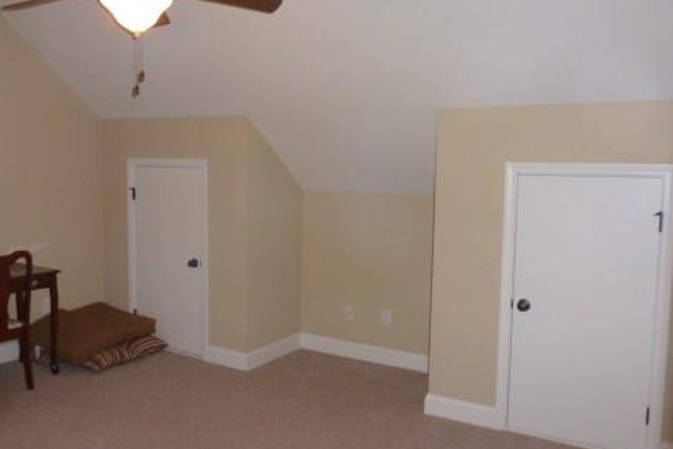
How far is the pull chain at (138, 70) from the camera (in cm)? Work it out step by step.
Edges: (139, 35), (138, 97)
True size ~ 26.6 cm
Apparent size = sqrt((139 - 138)**2 + (97 - 35)**2) = 62 px
Focal length ~ 630 px
Depth = focal length * true size / apparent size = 630 * 26.6 / 62 = 270.3 cm
